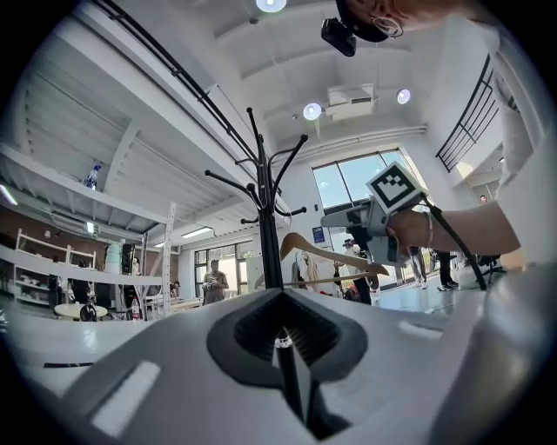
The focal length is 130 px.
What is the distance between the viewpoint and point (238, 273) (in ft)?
13.094

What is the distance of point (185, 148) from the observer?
1024 mm

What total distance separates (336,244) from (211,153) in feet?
11.329

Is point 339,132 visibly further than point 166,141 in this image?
Yes

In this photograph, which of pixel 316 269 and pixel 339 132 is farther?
pixel 339 132

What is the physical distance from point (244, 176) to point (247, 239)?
263.8 cm

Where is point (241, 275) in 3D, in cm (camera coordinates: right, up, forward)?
(-120.0, -170.6, 395.3)

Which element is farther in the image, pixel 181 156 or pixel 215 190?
pixel 215 190

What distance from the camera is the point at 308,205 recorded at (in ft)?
12.398

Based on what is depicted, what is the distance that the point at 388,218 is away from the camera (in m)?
0.168

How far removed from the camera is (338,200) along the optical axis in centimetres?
365.4

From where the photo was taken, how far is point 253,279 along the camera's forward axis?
316.8 centimetres

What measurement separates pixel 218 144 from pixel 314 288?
345.9cm

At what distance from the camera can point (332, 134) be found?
12.040ft

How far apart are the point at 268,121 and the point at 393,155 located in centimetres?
442.8

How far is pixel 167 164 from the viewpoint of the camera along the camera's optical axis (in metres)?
1.352

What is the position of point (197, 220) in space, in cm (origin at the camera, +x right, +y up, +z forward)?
(-180.6, 3.9, 262.7)

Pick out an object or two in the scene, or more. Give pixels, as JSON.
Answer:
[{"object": "hanger", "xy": [335, 256]}]
